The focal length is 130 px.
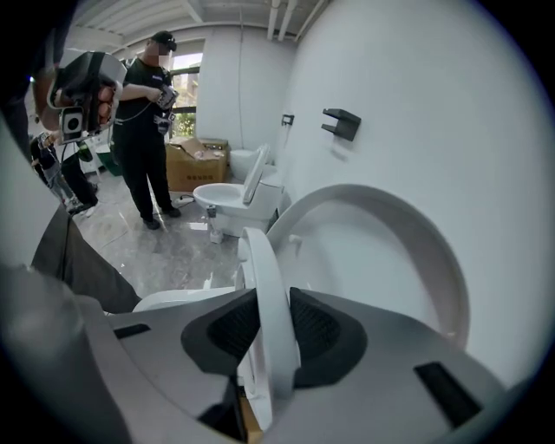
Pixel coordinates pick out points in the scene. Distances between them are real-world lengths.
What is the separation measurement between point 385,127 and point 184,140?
1908mm

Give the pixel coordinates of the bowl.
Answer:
(173, 299)

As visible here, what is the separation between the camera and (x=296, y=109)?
1.10m

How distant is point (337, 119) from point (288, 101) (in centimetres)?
150.2

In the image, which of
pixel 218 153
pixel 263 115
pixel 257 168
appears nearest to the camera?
pixel 257 168

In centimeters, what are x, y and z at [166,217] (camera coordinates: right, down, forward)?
(-118.1, -5.8, 117.4)

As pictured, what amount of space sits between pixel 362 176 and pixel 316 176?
0.33 m

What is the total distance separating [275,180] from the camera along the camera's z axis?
878 millimetres

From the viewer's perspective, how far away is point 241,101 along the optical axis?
65.78 inches

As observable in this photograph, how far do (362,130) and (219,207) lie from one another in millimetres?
959

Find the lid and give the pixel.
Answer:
(389,252)

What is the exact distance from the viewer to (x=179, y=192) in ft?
4.85

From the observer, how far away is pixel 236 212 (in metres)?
0.99

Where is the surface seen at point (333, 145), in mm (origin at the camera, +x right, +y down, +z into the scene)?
(271, -369, 545)

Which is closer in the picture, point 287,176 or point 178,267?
point 178,267

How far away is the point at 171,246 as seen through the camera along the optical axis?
974mm

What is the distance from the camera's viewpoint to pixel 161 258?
34.32 inches

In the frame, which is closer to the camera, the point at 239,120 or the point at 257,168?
the point at 257,168

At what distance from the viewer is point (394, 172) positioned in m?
0.27
